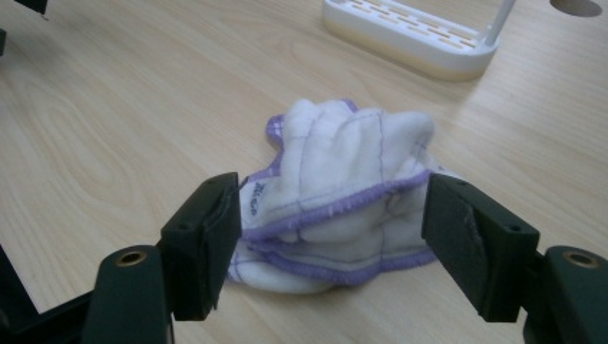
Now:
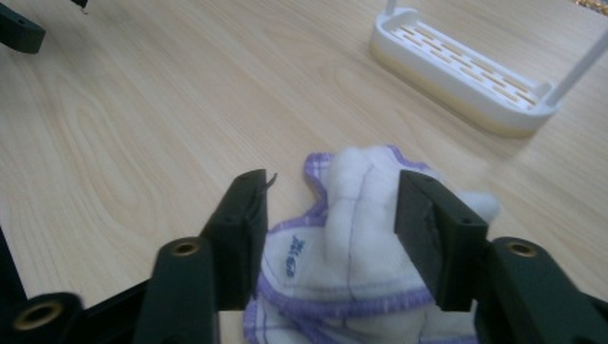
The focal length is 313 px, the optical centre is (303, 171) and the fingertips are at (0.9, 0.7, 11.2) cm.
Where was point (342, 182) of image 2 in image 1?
[293, 126]
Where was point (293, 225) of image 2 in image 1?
[258, 178]
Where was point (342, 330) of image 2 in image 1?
[300, 247]
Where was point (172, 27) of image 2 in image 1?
[134, 28]
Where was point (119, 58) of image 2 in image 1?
[84, 58]
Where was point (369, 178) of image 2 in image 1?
[319, 120]
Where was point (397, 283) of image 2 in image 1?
[340, 191]
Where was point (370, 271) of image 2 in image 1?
[317, 187]
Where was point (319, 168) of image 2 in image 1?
[279, 128]
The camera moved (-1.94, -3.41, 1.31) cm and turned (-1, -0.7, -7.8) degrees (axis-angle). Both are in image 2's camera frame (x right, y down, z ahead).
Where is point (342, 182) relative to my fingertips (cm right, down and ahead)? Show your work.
In image 1: (293, 126)
Lens distortion: small
With the camera's turn undone = (293, 126) rotated by (1, 0.7, 7.8) degrees = (303, 120)
Parallax in y = 120 − 182 = -62 px
Pixels from centre = 120 − 171 = -51 px
Depth = (focal length × move down − pixels from centre × move ahead) / parallax = (313 × (-3.41) − (-51) × 1.31) / (-62) = (-1067.33 − (-66.81)) / (-62) = -1000.52 / (-62) = 16.1 cm
Right of the camera = (x − centre x) × depth / focal length = (342 − 303) × 16.1 / 313 = 2.0 cm
Down from the camera = (y − centre y) × depth / focal length = (182 − 171) × 16.1 / 313 = 0.6 cm
Offset = (right, down, depth) − fingertips = (2.0, 0.6, 16.1) − (0.9, 0.7, 11.2) = (1.1, -0.1, 4.9) cm
If I closed now, would that point be between the fingertips? no
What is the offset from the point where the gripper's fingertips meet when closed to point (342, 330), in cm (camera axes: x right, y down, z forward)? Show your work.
In image 1: (300, 247)
Lens distortion: small
With the camera's turn undone = (300, 247) rotated by (1, 0.7, 7.8) degrees = (294, 240)
Parallax in y = 240 − 330 = -90 px
Pixels from centre = 240 − 171 = 69 px
Depth = (focal length × move down − pixels from centre × move ahead) / parallax = (313 × (-3.41) − 69 × 1.31) / (-90) = (-1067.33 − 90.39) / (-90) = -1157.72 / (-90) = 12.9 cm
Right of the camera = (x − centre x) × depth / focal length = (342 − 303) × 12.9 / 313 = 1.6 cm
Down from the camera = (y − centre y) × depth / focal length = (330 − 171) × 12.9 / 313 = 6.6 cm
Offset = (right, down, depth) − fingertips = (1.6, 6.6, 12.9) − (0.9, 0.7, 11.2) = (0.7, 5.9, 1.7) cm
If I closed now, would that point be between the fingertips? no
